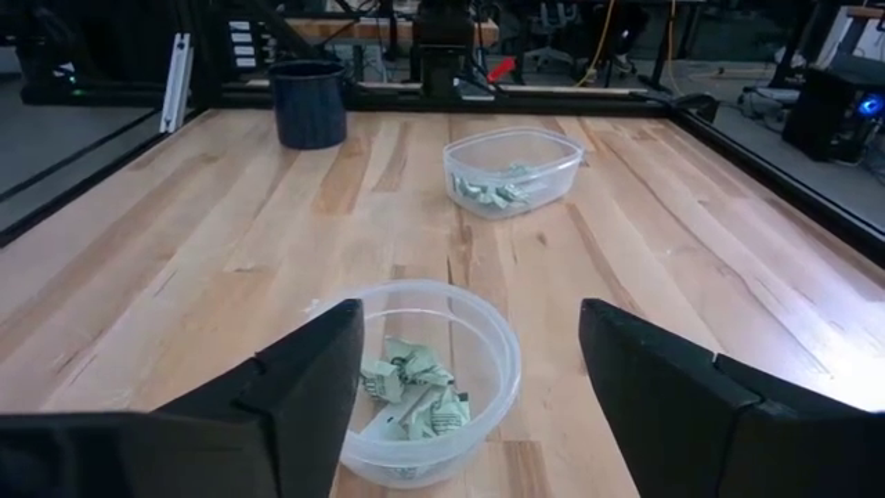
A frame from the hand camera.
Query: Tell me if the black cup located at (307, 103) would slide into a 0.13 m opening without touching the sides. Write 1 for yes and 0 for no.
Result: 1
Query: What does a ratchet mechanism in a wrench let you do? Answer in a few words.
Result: Turn fasteners without repositioning the wrench
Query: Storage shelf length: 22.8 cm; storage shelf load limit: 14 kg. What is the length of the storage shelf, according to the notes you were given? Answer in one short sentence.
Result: The storage shelf is 22.8 cm long.
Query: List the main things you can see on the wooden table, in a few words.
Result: Two clear containers, crumpled greenish pieces, dark cup
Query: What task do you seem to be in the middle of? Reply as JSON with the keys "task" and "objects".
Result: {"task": "handling crumpled paper-like pieces in clear containers", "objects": ["round clear container", "rectangular clear container", "crumpled pale green pieces"]}
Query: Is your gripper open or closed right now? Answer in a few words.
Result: It is open
